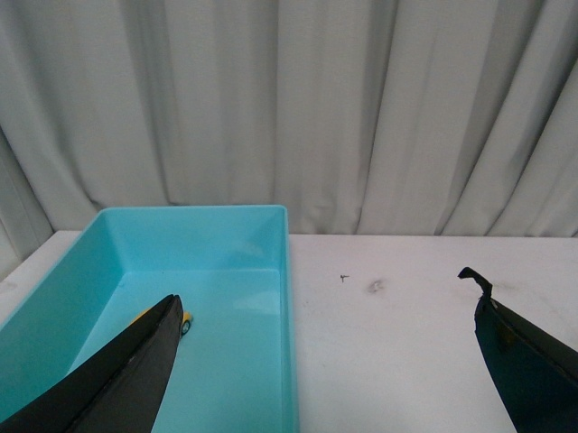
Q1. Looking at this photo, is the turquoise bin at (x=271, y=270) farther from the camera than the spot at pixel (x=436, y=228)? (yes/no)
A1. No.

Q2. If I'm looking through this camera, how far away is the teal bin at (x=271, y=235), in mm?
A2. 483

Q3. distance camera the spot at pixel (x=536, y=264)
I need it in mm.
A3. 539

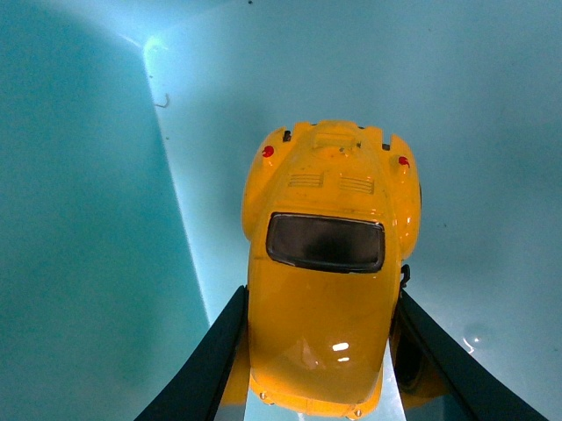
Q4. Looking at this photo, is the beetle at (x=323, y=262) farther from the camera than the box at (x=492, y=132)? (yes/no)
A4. No.

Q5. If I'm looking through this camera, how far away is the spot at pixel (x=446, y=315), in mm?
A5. 130

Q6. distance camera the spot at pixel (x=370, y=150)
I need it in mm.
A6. 86

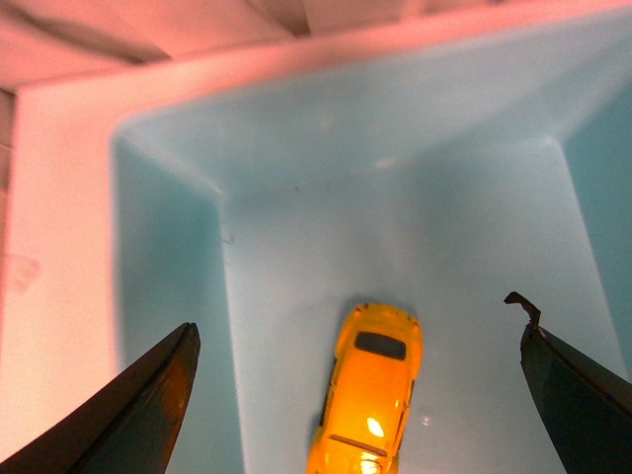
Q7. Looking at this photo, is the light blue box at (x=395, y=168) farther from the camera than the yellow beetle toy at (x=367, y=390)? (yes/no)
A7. Yes.

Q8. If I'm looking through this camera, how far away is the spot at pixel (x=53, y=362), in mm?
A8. 255

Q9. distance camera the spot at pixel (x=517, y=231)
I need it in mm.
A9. 233

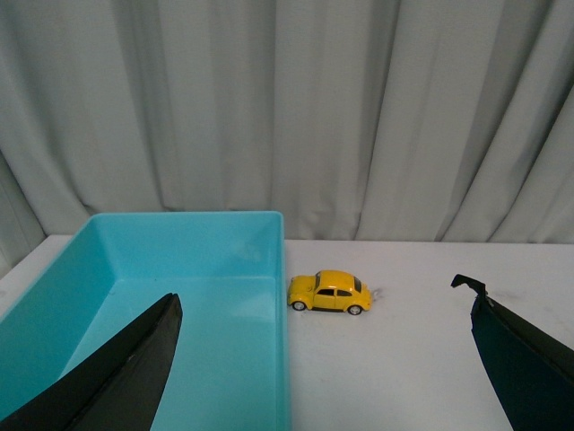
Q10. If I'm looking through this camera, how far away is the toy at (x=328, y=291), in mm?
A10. 432

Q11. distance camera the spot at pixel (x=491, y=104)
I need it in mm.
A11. 456

